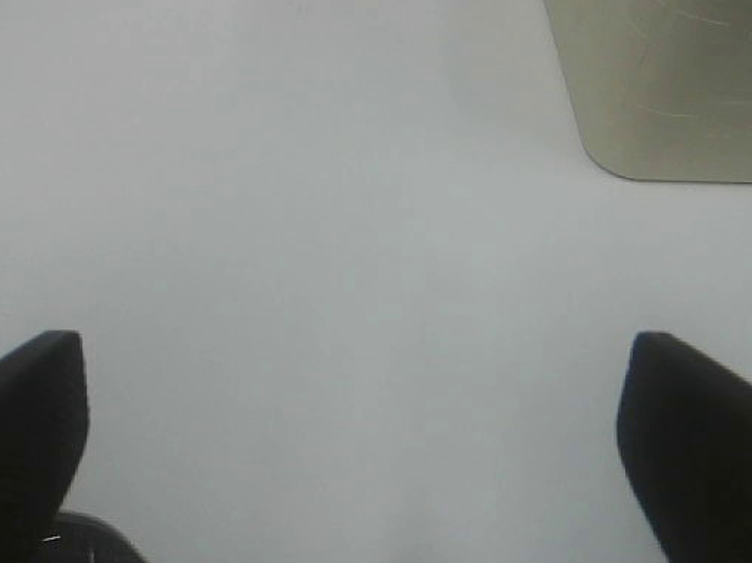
Question: Fingertips to the beige bin at <685, 30>: how far in cm? Tell me briefly.
Answer: The gap is 32.5cm.

